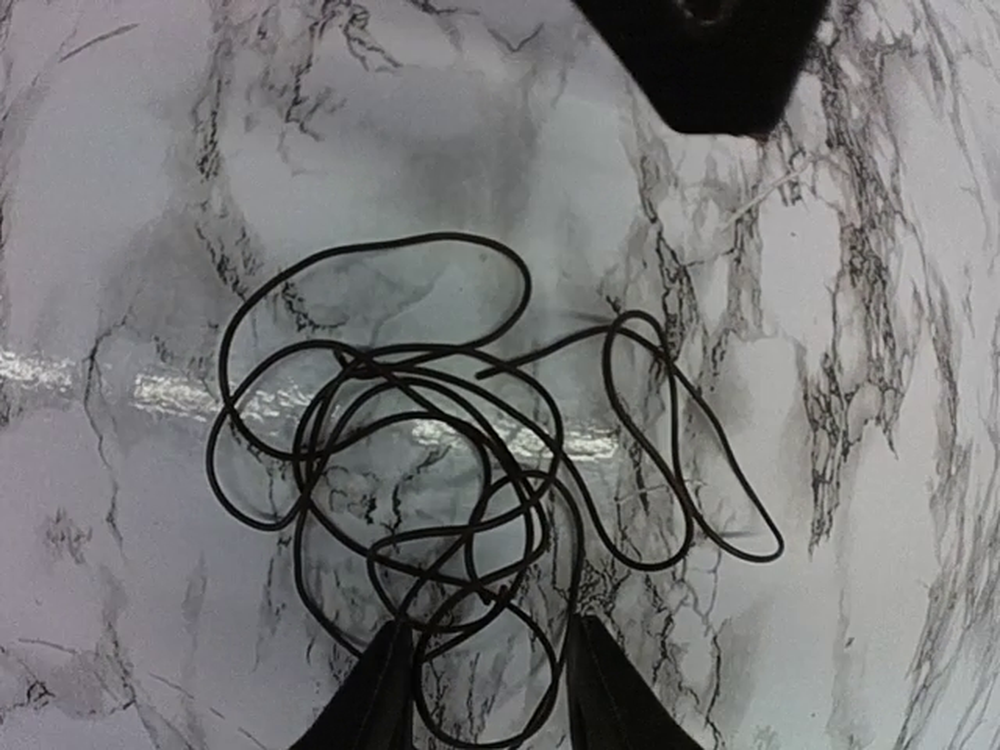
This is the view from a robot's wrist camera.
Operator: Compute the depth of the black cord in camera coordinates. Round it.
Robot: About 13cm.
